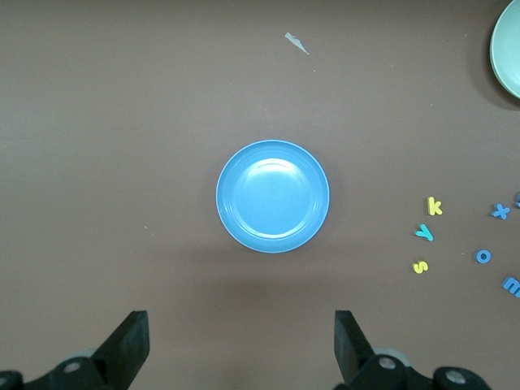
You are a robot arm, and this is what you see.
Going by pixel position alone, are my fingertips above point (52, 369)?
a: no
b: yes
b
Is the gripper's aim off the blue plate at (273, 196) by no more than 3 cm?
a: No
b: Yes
a
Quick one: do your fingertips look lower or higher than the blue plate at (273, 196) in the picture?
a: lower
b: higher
a
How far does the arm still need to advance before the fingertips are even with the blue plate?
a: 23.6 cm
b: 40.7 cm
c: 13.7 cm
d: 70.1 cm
b
